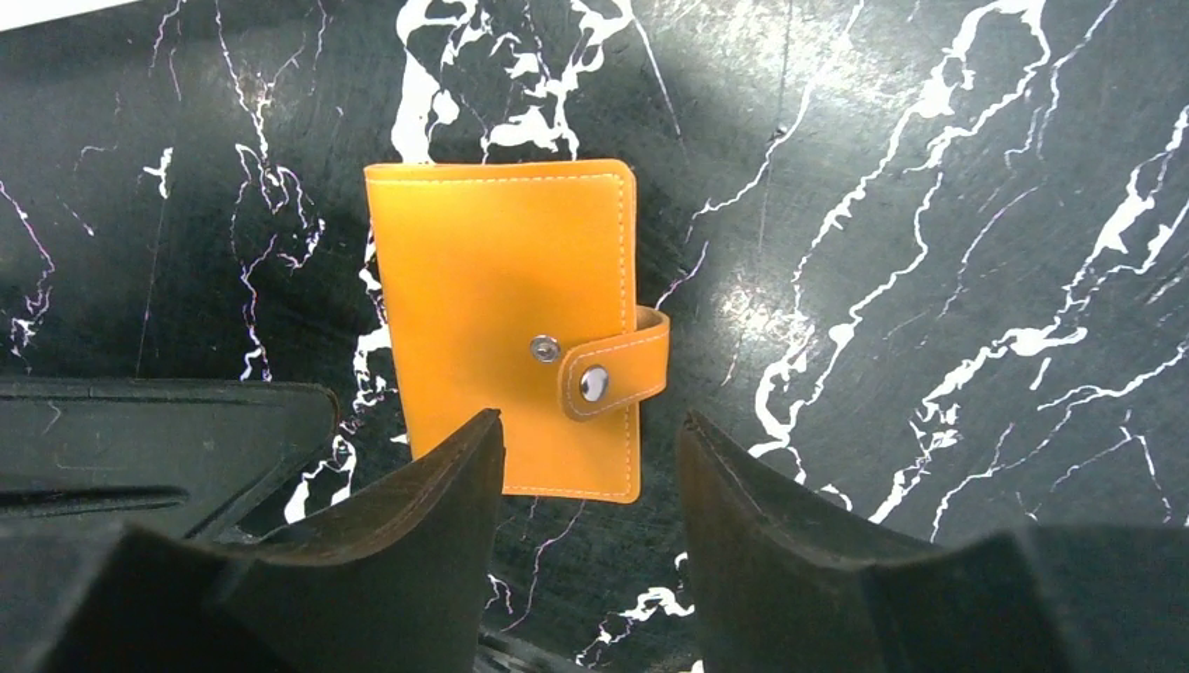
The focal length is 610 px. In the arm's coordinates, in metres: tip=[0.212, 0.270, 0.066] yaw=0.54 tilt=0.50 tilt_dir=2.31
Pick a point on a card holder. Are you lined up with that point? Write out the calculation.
Card holder: at (526, 337)
Going straight down, the gripper lands at: (593, 396)
Error right in the picture ≈ -0.021 m
Error up in the picture ≈ 0.009 m
Picture right, in the arm's axes = (cos(yaw), sin(yaw)) = (cos(0.54), sin(0.54)) = (0.858, 0.514)
Picture up, in the arm's axes = (-sin(yaw), cos(yaw)) = (-0.514, 0.858)
Move = error right × picture right + error up × picture up = -0.021 × (0.858, 0.514) + 0.009 × (-0.514, 0.858) = (-0.023, -0.003) m
Goal = tip + move = (0.212, 0.270) + (-0.023, -0.003) = (0.189, 0.267) m
Length of the move = √((-0.023)² + (-0.003)²) = 0.023 m
Lined up (within 0.02 m)? 0.023 ≥ 0.02, so no
